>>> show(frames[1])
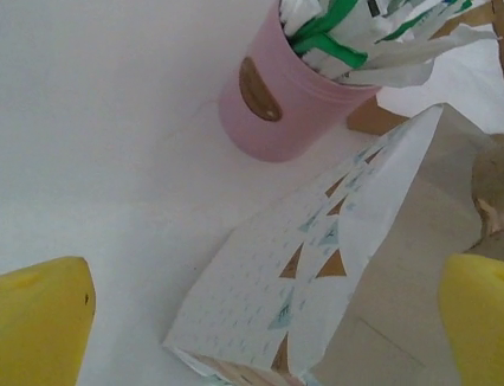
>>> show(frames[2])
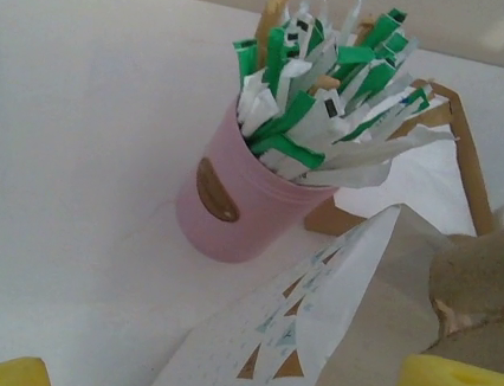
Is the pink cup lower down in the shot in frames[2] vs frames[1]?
yes

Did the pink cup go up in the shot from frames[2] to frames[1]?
yes

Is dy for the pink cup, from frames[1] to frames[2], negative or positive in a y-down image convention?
positive

